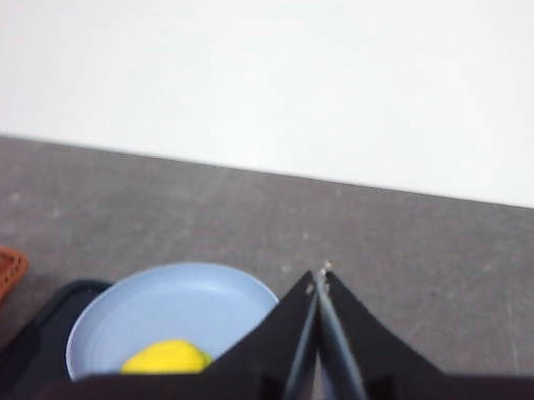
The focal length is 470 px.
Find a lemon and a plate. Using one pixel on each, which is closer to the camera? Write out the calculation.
Lemon: at (166, 360), depth ≈ 37.9 cm
Plate: at (176, 309), depth ≈ 49.4 cm
Depths: 37.9 < 49.4
Closer to the camera: lemon
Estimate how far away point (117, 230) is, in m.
0.63
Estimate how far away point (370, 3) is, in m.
0.69
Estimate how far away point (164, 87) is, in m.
0.78
